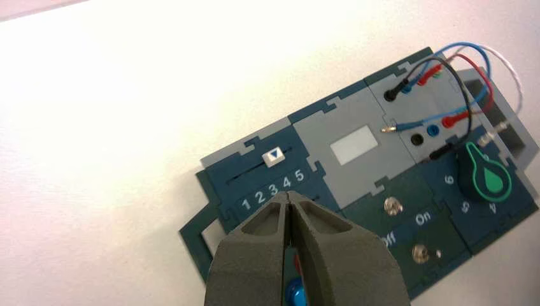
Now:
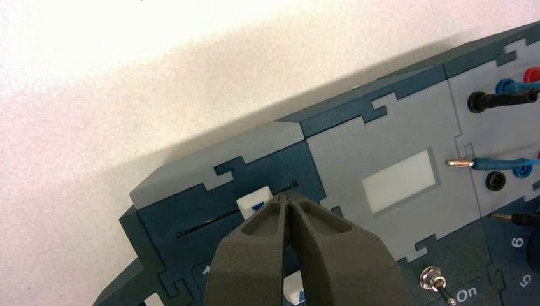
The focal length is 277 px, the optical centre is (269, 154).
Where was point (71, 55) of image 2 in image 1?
[156, 112]
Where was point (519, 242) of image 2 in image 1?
[451, 179]
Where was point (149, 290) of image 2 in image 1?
[214, 215]
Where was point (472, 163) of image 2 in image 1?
[394, 128]
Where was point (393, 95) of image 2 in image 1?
[338, 97]
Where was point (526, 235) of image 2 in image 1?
[454, 173]
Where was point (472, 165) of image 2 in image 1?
[395, 129]
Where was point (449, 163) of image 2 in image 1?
[382, 130]
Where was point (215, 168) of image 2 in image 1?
[244, 143]
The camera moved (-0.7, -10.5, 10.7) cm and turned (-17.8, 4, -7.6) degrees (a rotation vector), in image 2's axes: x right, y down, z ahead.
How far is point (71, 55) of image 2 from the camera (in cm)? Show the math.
Same point in image 1: (156, 112)
Lens distortion: small
With the camera's turn undone = (156, 112) rotated by (17.8, -4, 7.6) degrees = (132, -6)
Parallax in x = 132 - 71 = 61 px
Pixels from centre = 132 - 269 = -137 px
Depth = (focal length · move right - pixels from centre · move ahead) / parallax = (277 · (-0.7) - (-137) · 10.7) / 61 = (-193.9 - (-1465.9)) / 61 = 1272 / 61 = 20.9 cm
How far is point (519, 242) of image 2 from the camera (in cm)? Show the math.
Same point in image 1: (451, 179)
Lens distortion: small
With the camera's turn undone = (451, 179) rotated by (17.8, -4, 7.6) degrees = (427, 115)
Parallax in y = 115 - 242 = -127 px
Pixels from centre = 115 - 154 = -39 px
Depth = (focal length · move down - pixels from centre · move ahead) / parallax = (277 · (-10.5) - (-39) · 10.7) / (-127) = (-2908.5 - (-417.3)) / (-127) = -2491.2 / (-127) = 19.6 cm
